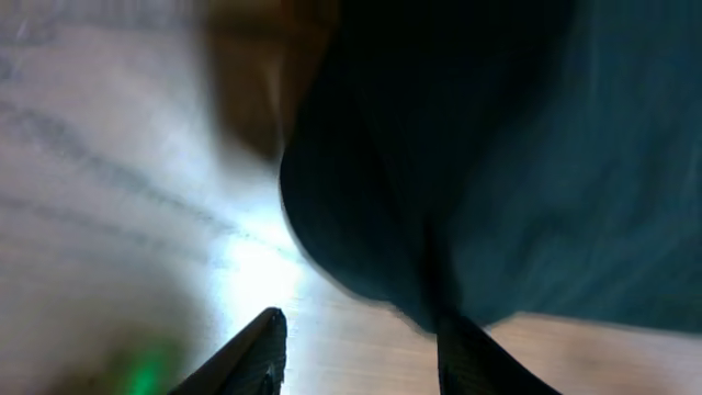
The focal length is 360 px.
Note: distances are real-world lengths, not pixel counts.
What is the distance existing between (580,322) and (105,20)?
25.3 cm

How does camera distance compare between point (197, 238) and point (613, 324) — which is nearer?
point (197, 238)

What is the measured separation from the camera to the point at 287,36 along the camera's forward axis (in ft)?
0.357

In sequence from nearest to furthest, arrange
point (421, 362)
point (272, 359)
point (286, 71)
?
point (272, 359) < point (286, 71) < point (421, 362)

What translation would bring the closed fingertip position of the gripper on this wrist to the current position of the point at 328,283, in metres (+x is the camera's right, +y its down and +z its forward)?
(-0.010, 0.003, 0.058)

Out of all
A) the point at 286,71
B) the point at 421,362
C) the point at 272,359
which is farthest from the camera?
the point at 421,362

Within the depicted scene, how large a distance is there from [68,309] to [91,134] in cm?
7.2

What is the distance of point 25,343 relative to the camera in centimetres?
13.5

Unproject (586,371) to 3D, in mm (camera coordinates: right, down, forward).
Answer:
(148, 110, 224)

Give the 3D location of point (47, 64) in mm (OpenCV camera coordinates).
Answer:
(-86, -38, 99)

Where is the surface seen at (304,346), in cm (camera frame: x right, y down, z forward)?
(-2.3, 6.9, 16.5)

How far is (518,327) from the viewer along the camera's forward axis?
19.2 centimetres

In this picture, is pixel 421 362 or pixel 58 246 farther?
pixel 421 362

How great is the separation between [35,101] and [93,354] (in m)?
0.102

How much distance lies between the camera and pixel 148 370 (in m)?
0.153

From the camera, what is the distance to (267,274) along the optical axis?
0.144m

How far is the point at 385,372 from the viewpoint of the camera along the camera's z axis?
185 mm

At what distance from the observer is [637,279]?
191 millimetres

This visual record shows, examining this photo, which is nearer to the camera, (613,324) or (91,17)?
(91,17)

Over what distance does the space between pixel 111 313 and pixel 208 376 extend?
0.342 feet

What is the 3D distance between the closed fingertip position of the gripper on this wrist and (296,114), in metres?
0.069

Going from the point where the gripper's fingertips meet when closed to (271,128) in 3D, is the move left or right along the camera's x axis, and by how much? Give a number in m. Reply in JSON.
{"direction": "left", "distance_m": 0.027}

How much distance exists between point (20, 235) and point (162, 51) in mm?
80

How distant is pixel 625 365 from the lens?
23.2 centimetres

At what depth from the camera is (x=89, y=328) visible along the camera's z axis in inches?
5.43

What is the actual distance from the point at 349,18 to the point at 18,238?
13.1cm

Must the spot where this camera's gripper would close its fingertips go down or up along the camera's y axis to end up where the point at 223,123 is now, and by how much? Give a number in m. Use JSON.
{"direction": "up", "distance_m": 0.058}
